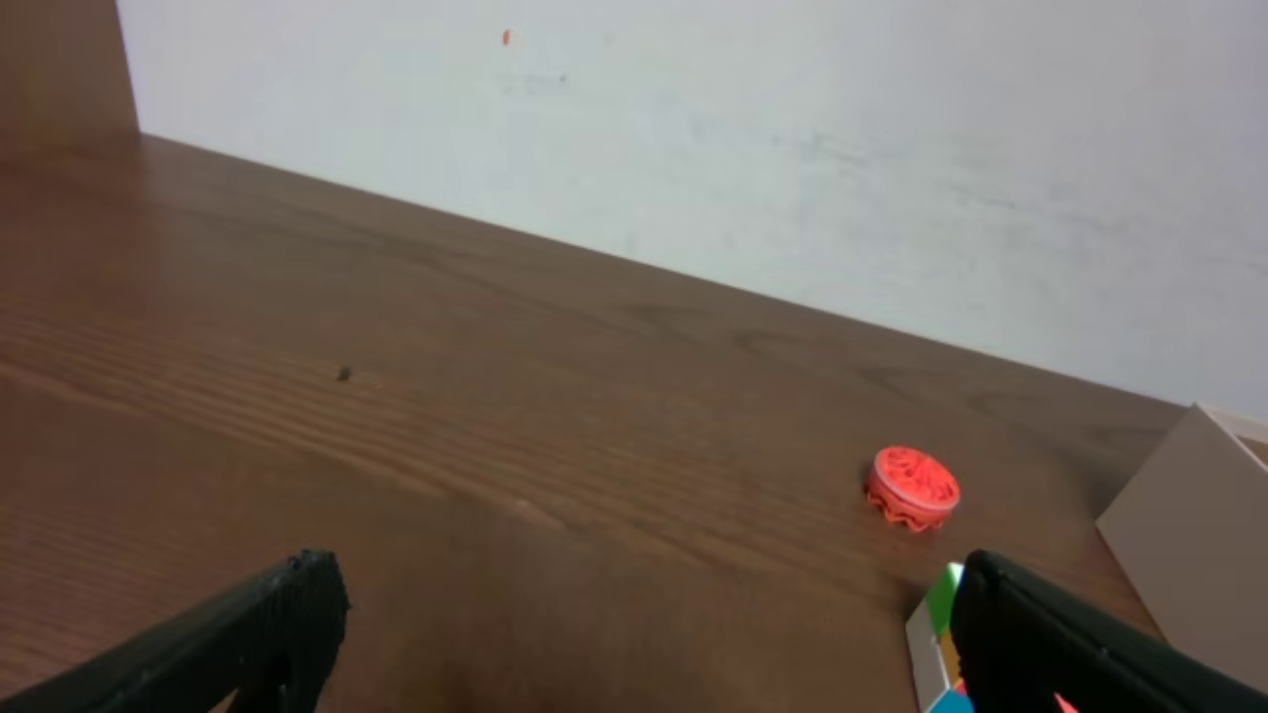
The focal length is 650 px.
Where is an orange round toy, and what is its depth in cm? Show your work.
Location: (914, 488)
Edges: (871, 475), (956, 503)
Apparent span = √((956 − 871)² + (503 − 475)²) = 89 px
Physical span ≈ 4.9 cm
Distance from the camera = focal length × physical span / apparent span = 650 × 4.9 / 89 = 35.8 cm
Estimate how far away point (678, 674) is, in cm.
27.0
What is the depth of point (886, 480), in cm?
37.7
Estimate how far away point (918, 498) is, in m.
0.369
